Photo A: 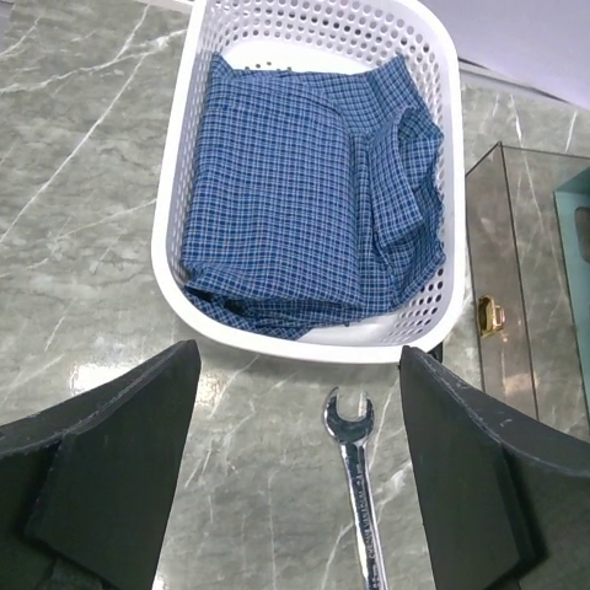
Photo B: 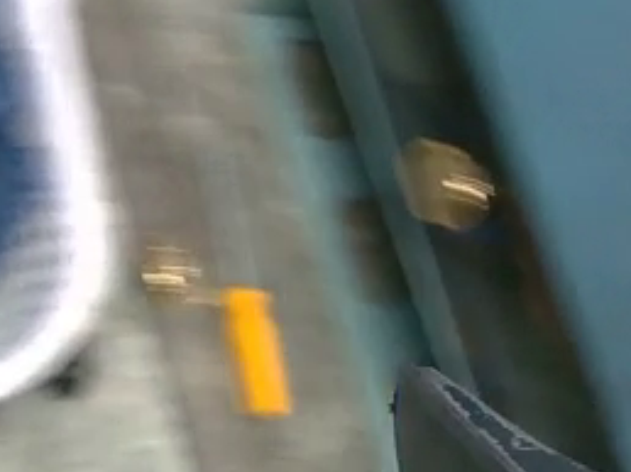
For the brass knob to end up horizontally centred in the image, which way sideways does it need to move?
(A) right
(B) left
B
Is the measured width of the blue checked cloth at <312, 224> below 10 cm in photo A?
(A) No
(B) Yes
A
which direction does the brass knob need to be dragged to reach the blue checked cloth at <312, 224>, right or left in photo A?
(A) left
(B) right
A
